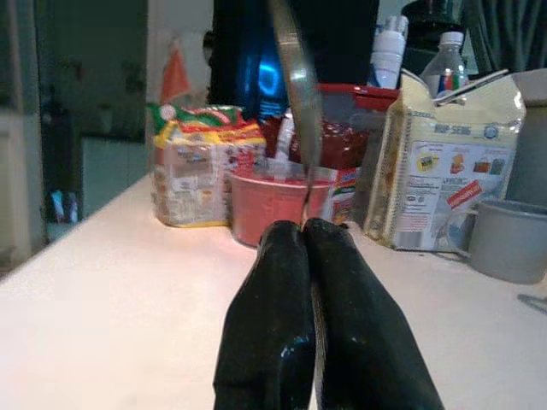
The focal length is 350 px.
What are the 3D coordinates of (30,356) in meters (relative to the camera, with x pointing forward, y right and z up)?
(0.206, -0.147, -0.091)

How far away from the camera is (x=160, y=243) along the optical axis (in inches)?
15.80

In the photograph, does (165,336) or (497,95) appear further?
(497,95)

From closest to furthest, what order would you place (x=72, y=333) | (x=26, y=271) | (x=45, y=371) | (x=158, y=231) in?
(x=45, y=371), (x=72, y=333), (x=26, y=271), (x=158, y=231)

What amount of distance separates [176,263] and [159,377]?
0.532 ft

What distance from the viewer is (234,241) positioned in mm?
431

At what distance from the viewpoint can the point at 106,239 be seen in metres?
0.396

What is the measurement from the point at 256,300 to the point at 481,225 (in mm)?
421

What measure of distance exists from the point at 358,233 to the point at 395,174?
11.2 cm

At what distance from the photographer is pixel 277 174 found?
49.4cm

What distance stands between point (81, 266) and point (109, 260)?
27 mm

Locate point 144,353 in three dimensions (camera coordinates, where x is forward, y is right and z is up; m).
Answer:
(0.219, -0.084, -0.094)

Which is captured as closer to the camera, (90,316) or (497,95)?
(90,316)

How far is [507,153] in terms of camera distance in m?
0.428

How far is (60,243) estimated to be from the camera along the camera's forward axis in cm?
36.8

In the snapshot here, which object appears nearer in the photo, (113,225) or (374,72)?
(113,225)

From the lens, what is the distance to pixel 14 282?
0.284 m

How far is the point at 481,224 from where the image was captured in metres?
0.407

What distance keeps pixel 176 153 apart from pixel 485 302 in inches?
14.79

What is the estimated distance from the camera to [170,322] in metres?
0.255

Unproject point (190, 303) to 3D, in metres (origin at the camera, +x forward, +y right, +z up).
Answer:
(0.283, -0.071, -0.081)

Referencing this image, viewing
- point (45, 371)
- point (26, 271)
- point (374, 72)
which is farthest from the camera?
point (374, 72)

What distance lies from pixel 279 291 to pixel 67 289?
28.2cm
